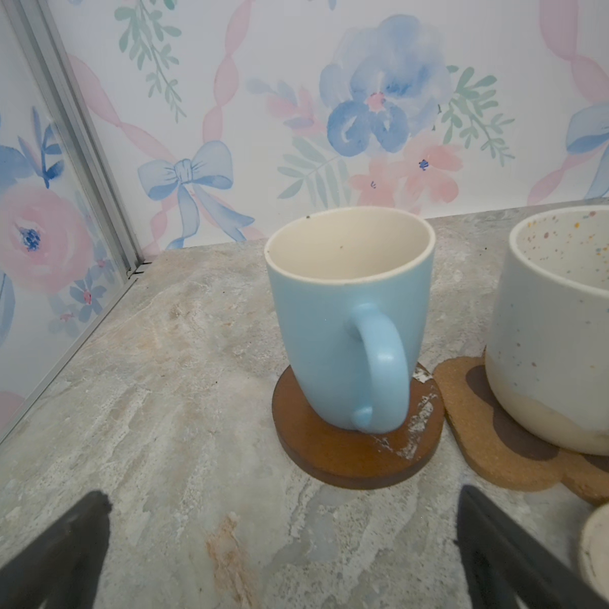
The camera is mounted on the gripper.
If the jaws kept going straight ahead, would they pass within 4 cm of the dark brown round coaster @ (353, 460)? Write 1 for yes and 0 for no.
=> 0
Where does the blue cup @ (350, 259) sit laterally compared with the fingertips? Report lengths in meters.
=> Right 0.048 m
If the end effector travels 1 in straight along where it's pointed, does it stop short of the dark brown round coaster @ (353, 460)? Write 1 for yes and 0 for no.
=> 1
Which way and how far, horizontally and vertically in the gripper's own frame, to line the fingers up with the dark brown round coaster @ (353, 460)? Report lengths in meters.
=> Right 0.045 m and down 0.068 m
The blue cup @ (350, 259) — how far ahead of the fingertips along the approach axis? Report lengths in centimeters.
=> 14.3 cm
